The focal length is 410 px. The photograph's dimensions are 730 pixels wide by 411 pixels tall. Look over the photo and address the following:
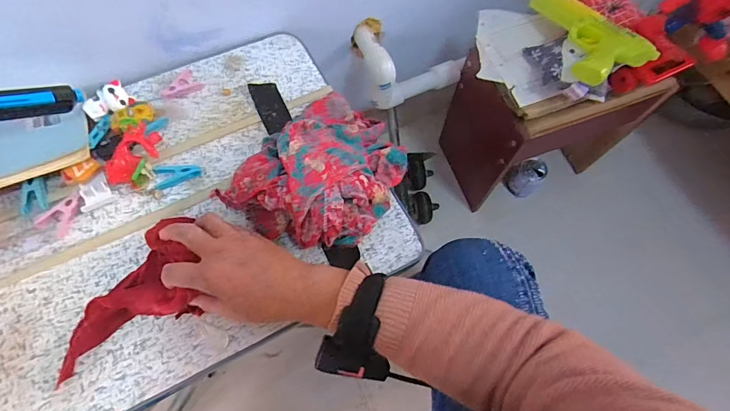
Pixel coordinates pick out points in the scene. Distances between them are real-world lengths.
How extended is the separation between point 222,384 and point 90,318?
0.463 metres

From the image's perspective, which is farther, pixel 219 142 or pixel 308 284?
pixel 219 142

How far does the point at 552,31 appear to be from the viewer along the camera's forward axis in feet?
2.040

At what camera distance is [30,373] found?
40.8 centimetres

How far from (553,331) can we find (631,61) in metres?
0.442

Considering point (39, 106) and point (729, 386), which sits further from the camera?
point (729, 386)

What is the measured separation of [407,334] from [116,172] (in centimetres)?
37.6

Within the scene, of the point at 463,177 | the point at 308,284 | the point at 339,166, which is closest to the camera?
the point at 308,284

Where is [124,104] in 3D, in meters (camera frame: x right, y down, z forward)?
(-0.303, -0.129, 0.509)

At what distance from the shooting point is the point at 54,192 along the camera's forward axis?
1.548 feet

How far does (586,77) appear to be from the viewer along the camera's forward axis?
54.1 cm

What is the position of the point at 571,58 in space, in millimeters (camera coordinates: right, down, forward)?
(303, -217, 592)

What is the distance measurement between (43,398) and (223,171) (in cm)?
28.4

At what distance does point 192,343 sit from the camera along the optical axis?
1.417 feet

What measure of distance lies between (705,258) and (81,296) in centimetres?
118.2

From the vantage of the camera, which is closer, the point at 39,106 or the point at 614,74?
the point at 39,106

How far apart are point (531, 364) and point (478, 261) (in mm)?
118

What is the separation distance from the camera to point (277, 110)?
1.803 ft

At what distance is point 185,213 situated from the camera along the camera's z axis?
48.4 centimetres

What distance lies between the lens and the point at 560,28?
0.608 meters

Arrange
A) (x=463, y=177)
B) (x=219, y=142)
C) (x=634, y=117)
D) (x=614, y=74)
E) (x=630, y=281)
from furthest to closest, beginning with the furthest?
(x=630, y=281)
(x=463, y=177)
(x=634, y=117)
(x=614, y=74)
(x=219, y=142)

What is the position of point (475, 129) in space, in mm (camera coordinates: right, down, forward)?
(224, -157, 828)

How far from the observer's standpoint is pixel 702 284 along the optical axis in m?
0.982
